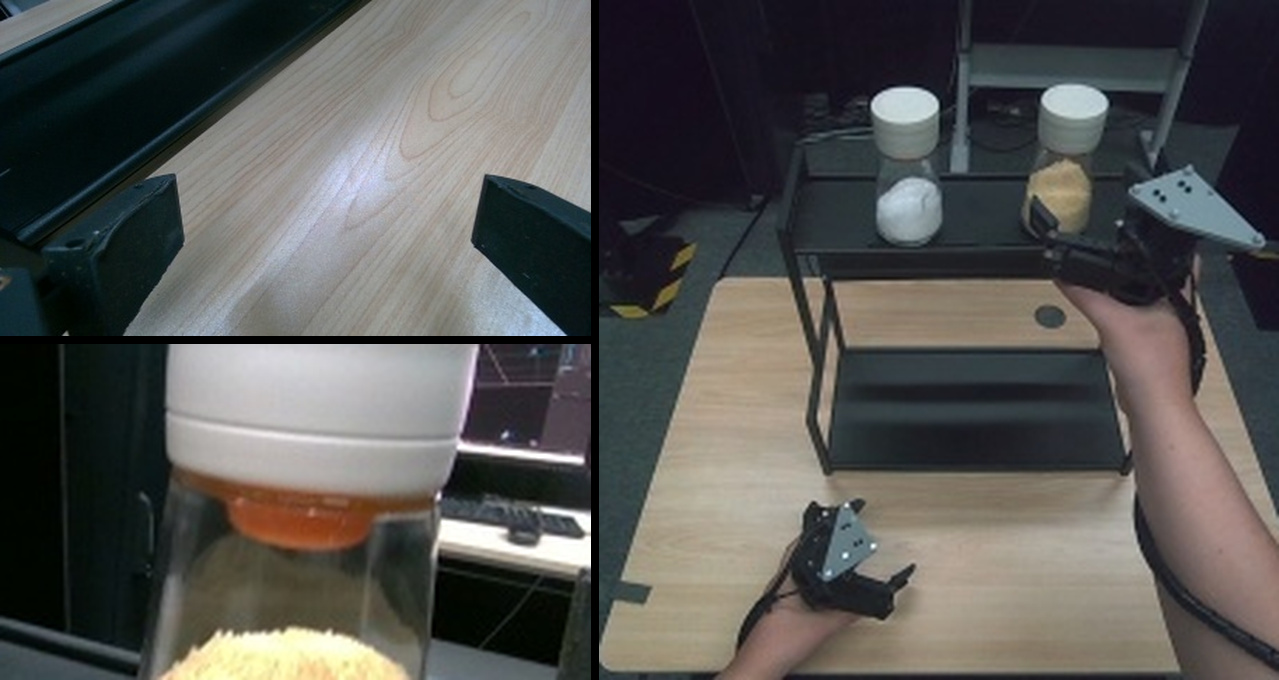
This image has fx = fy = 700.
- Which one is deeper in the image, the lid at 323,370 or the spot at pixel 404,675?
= spot at pixel 404,675
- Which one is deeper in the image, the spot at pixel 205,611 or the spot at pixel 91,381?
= spot at pixel 91,381
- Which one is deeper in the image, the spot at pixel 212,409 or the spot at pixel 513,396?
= spot at pixel 513,396
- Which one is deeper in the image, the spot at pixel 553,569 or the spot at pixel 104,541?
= spot at pixel 104,541
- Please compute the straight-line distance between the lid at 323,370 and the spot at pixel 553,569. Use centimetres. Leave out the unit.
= 123.9
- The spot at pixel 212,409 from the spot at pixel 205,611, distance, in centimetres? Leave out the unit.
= 3.5
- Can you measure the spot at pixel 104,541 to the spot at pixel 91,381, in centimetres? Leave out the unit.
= 36.2
